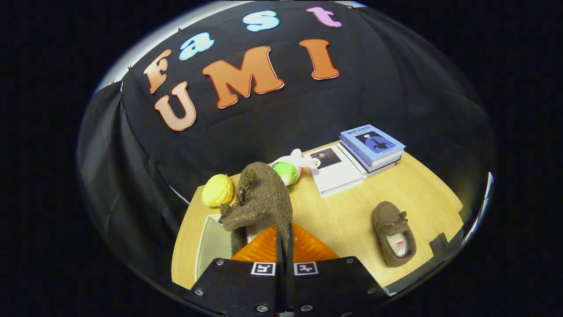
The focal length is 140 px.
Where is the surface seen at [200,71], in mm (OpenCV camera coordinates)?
(-434, -540, 485)

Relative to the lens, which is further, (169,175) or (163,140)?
(169,175)

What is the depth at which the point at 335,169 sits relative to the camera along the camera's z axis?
50.3 centimetres

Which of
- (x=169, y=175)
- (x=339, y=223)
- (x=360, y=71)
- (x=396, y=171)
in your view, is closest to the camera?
(x=339, y=223)

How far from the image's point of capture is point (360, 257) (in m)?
0.247

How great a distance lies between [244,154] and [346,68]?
806mm

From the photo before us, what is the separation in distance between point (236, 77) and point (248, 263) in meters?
0.759

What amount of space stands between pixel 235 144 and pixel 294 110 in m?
0.384

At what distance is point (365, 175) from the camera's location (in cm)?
44.9

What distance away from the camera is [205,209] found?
0.593 meters

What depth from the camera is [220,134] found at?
2.351ft

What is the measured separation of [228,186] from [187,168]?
49.4cm

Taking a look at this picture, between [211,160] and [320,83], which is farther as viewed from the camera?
[211,160]

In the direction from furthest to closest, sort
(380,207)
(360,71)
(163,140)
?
(163,140) > (360,71) > (380,207)

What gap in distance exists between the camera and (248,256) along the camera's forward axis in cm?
8.0

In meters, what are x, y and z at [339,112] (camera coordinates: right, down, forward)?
(0.295, -0.326, 0.706)

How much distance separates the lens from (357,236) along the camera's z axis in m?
0.301

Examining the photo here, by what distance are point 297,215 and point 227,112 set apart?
2.069 feet

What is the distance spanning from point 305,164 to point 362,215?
267mm

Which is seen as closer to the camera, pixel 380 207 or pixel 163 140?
pixel 380 207

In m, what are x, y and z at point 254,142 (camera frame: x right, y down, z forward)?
(-0.170, -0.138, 0.770)

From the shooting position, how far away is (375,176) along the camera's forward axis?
443mm

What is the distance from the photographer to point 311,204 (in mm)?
451
